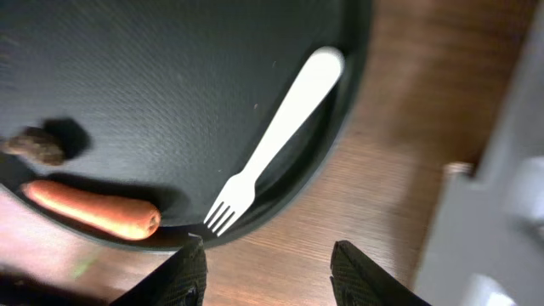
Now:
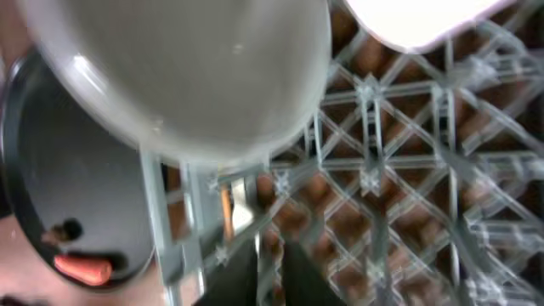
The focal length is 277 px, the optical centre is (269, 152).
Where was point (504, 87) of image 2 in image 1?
out of view
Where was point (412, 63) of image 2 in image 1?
out of view
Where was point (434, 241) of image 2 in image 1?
out of view
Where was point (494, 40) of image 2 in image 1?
out of view
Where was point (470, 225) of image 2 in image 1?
out of view
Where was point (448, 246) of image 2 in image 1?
out of view
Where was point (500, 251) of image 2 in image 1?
out of view
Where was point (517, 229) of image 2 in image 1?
out of view
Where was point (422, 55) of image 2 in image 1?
out of view
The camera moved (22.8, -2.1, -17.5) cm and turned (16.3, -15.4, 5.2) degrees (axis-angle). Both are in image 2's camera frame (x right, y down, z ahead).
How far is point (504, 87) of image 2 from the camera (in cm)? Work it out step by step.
Same point in image 1: out of view, so can't triangulate
Depth by eye ≈ 18.5 cm
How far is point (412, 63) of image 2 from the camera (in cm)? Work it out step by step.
Same point in image 1: out of view, so can't triangulate
Depth by eye ≈ 20.6 cm
